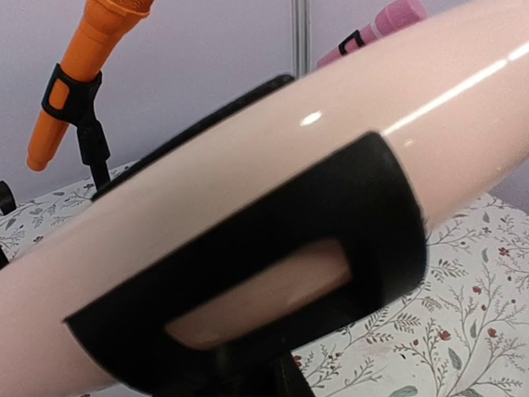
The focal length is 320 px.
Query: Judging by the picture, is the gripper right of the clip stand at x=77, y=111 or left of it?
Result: right
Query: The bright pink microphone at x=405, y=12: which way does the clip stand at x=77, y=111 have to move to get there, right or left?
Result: right
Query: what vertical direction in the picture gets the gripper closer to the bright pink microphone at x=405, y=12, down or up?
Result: up
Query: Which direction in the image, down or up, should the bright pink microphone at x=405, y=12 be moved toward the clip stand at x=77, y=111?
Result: down
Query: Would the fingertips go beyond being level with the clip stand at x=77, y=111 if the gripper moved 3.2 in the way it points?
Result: no
